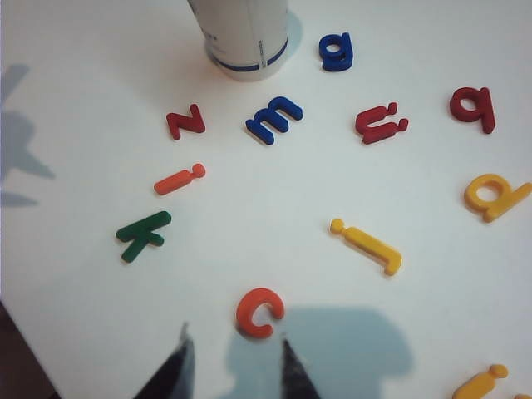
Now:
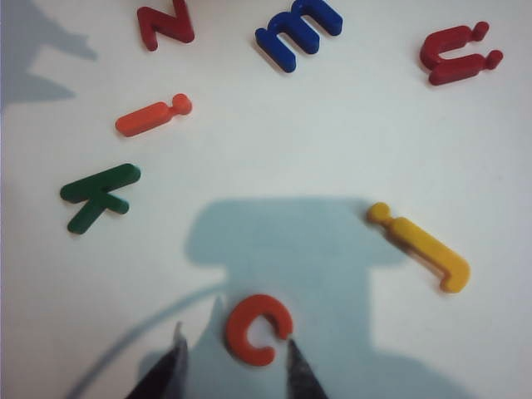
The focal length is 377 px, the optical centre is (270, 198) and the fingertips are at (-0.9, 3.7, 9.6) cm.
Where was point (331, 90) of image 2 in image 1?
[299, 153]
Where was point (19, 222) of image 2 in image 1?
[85, 258]
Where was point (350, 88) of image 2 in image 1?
[311, 151]
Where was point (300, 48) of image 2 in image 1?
[276, 129]
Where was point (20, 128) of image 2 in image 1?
[84, 195]
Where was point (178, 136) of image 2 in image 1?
[197, 191]
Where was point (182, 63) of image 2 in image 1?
[197, 146]
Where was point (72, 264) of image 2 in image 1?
[125, 283]
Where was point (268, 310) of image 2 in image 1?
[265, 299]
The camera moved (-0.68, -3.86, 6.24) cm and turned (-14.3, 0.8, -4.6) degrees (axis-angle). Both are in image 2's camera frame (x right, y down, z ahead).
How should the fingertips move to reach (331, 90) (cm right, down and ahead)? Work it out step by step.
Same point in image 1: (299, 153)
Lens distortion: small
With the camera's turn undone = (299, 153) rotated by (14.3, -0.8, 4.6) degrees = (303, 55)
Parallax in y = 55 - 90 = -35 px
Pixels from centre = 55 - 198 = -143 px
Depth = (focal length * move down - pixels from centre * move ahead) / parallax = (377 * (-3.86) - (-143) * 6.24) / (-35) = (-1455.22 - (-892.32)) / (-35) = -562.9 / (-35) = 16.1 cm
Right of the camera = (x - centre x) * depth / focal length = (331 - 270) * 16.1 / 377 = 2.6 cm
Down from the camera = (y - centre y) * depth / focal length = (90 - 198) * 16.1 / 377 = -4.6 cm
From the fingertips = (right, down, depth) - fingertips = (2.6, -4.6, 16.1) - (-0.9, 3.7, 9.6) = (3.5, -8.3, 6.5) cm
If I closed now, would that point be between the fingertips? no
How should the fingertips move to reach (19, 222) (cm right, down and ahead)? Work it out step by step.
Same point in image 1: (85, 258)
Lens distortion: small
With the camera's turn undone = (85, 258) rotated by (14.3, -0.8, 4.6) degrees = (79, 148)
Parallax in y = 148 - 222 = -74 px
Pixels from centre = 148 - 198 = -50 px
Depth = (focal length * move down - pixels from centre * move ahead) / parallax = (377 * (-3.86) - (-50) * 6.24) / (-74) = (-1455.22 - (-312)) / (-74) = -1143.22 / (-74) = 15.4 cm
Right of the camera = (x - centre x) * depth / focal length = (19 - 270) * 15.4 / 377 = -10.3 cm
Down from the camera = (y - centre y) * depth / focal length = (222 - 198) * 15.4 / 377 = 1.0 cm
From the fingertips = (right, down, depth) - fingertips = (-10.3, 1.0, 15.4) - (-0.9, 3.7, 9.6) = (-9.4, -2.7, 5.8) cm
If I closed now, would that point be between the fingertips? no
